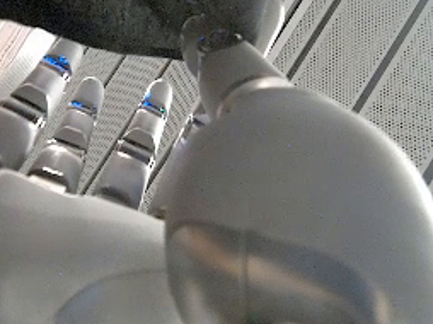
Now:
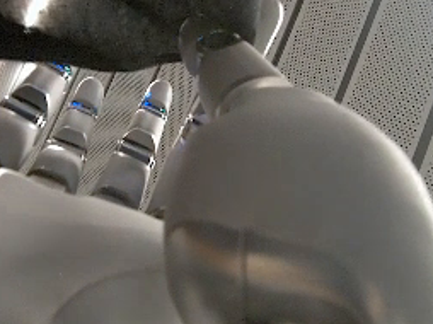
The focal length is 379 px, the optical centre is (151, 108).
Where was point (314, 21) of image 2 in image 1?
[333, 48]
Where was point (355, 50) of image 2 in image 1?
[368, 85]
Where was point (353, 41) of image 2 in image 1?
[368, 76]
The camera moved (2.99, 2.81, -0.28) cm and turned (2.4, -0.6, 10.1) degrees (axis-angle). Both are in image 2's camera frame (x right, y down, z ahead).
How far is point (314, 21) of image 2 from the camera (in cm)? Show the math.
In image 1: (333, 48)
Lens distortion: small, but non-square pixels can throw off triangulation
Estimated depth ≈ 107.7 cm
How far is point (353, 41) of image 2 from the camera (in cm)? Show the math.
In image 1: (368, 76)
Lens distortion: small, but non-square pixels can throw off triangulation
Estimated depth ≈ 100.0 cm
